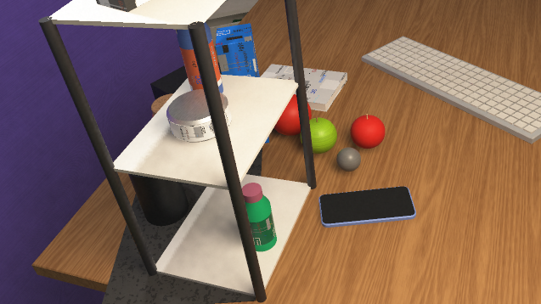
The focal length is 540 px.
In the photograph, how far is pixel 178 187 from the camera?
35.07 inches

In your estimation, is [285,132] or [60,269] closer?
[60,269]

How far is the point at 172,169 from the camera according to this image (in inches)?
26.74

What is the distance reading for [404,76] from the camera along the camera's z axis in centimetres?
114.6

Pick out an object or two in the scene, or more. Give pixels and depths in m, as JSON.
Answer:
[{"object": "can", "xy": [194, 116], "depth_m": 0.703}, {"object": "bottle", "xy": [259, 216], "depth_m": 0.782}, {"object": "phone", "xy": [366, 206], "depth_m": 0.870}, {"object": "keyboard", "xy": [472, 88], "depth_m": 1.071}]

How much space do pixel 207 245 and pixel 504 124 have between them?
570 millimetres

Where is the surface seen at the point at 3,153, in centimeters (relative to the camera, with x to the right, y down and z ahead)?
(-61.9, 0.3, 124.0)

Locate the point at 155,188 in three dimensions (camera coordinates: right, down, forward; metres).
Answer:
(-0.183, 0.058, 0.856)

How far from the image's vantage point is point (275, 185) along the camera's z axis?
0.94m

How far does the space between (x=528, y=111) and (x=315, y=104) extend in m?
0.40

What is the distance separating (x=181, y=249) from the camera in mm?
854

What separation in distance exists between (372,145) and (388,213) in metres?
0.16

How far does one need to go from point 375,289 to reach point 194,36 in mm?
446

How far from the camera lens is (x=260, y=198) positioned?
0.78 meters

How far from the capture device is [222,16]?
7.572 feet

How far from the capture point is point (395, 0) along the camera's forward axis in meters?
1.48
